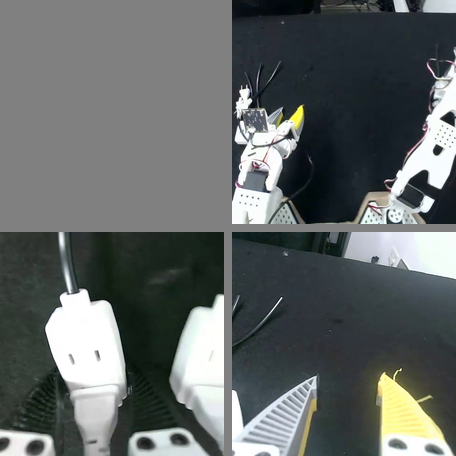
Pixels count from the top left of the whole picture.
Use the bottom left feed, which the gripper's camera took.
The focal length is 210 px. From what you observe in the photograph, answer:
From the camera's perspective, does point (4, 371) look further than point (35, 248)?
Yes

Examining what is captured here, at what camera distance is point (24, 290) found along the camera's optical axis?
10.7 centimetres

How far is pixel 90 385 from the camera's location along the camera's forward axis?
0.342 feet

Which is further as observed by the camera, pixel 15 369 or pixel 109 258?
pixel 15 369

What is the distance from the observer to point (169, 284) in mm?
110

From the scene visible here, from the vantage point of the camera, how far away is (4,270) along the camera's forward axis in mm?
103

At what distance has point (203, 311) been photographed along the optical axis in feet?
0.324

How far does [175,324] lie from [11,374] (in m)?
0.101

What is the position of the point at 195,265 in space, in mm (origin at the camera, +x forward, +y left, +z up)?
(107, -42, 40)

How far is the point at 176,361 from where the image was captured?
115 millimetres

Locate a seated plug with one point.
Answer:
(95, 418)

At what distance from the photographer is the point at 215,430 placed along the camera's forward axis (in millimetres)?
91

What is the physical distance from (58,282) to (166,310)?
5.9 cm

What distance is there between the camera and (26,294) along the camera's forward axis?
108mm

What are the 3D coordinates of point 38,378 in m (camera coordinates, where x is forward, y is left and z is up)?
(0.129, 0.044, -0.021)

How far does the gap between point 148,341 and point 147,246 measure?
0.051 metres

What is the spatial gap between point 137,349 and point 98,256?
0.055 metres
